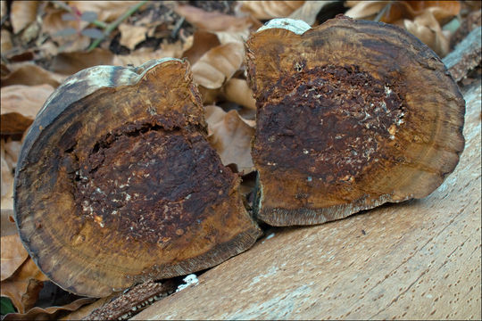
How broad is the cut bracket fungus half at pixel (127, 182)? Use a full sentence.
In reality, the cut bracket fungus half at pixel (127, 182) is 8.5 cm wide.

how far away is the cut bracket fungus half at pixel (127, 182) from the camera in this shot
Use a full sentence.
Along the camera's viewing axis, the cut bracket fungus half at pixel (127, 182) is 28.6 cm out.

